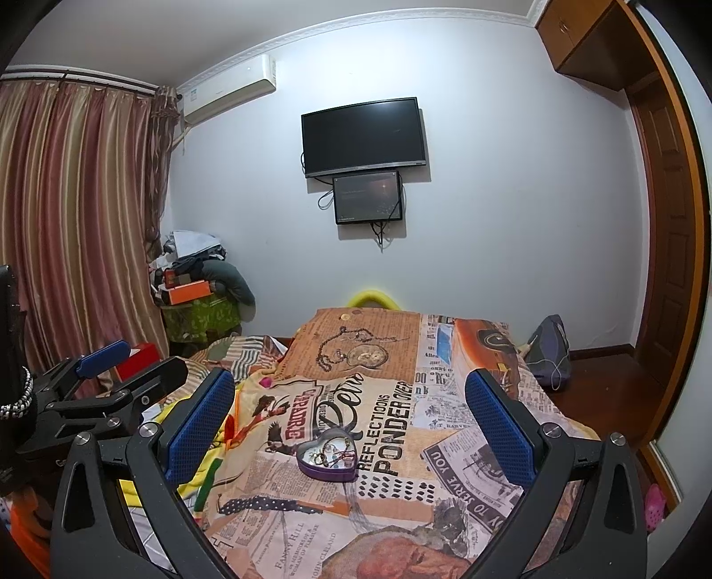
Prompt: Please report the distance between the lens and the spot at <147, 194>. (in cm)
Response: 170.7 centimetres

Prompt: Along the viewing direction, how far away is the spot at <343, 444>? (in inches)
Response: 16.6 inches

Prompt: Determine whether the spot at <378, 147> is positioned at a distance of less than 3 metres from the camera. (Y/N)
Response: Y

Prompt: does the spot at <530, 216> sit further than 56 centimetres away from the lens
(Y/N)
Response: Y

